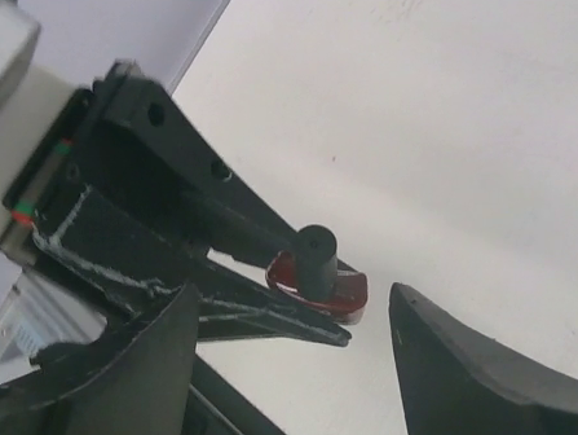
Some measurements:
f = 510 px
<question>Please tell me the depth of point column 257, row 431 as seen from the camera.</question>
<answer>51.1 cm</answer>
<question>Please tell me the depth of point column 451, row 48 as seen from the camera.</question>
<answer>54.7 cm</answer>
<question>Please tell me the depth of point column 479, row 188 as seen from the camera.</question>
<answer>48.5 cm</answer>
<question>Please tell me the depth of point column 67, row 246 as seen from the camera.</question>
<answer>15.0 cm</answer>
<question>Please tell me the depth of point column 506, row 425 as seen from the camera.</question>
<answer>6.7 cm</answer>
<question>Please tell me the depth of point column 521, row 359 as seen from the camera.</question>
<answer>8.9 cm</answer>
